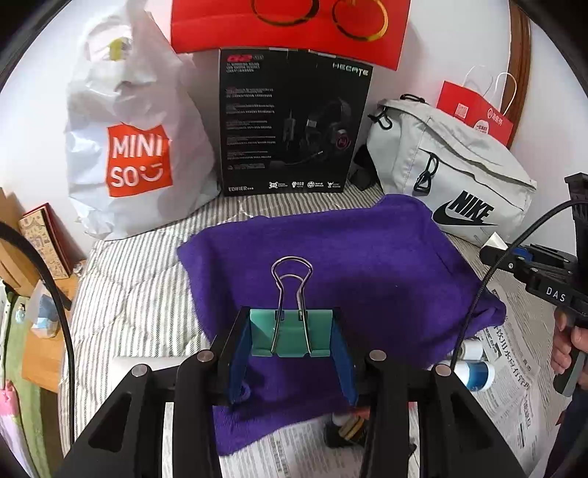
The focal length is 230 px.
Give me the range from the camera to the spot at pixel 159,381.
a. 6.3cm
b. 3.0cm
-> a. 6.3cm
How far off is the spot at pixel 304,145 from the spot at pixel 194,321?
a. 12.9cm
b. 27.8cm
c. 127.6cm
d. 59.5cm
-> b. 27.8cm
Quick one: depth of the spot at pixel 304,145?
a. 18.9cm
b. 30.7cm
-> b. 30.7cm
Work out how far the spot at pixel 213,321 is from the camera's viewpoint.
a. 17.6cm
b. 35.8cm
-> a. 17.6cm
